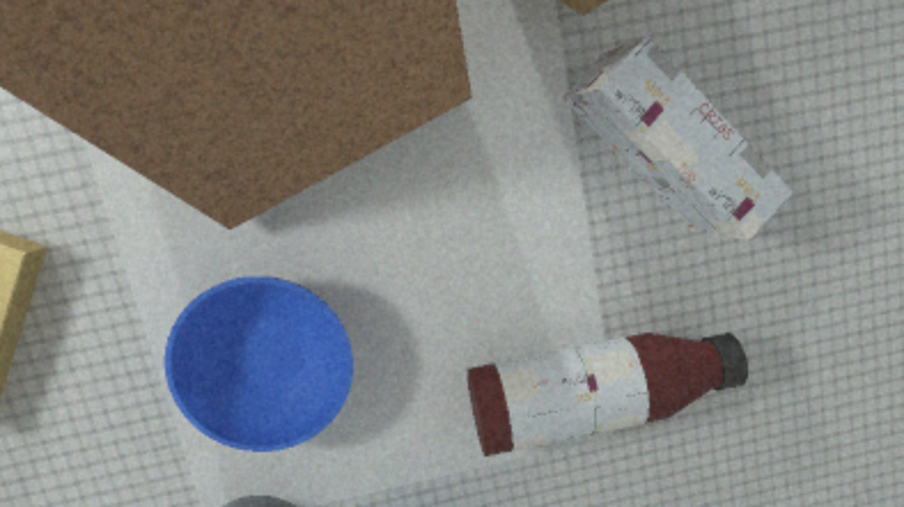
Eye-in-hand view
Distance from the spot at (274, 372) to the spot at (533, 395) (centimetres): 14.0
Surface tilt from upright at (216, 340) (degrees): 55
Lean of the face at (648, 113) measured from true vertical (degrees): 89
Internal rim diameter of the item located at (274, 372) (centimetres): 8.5
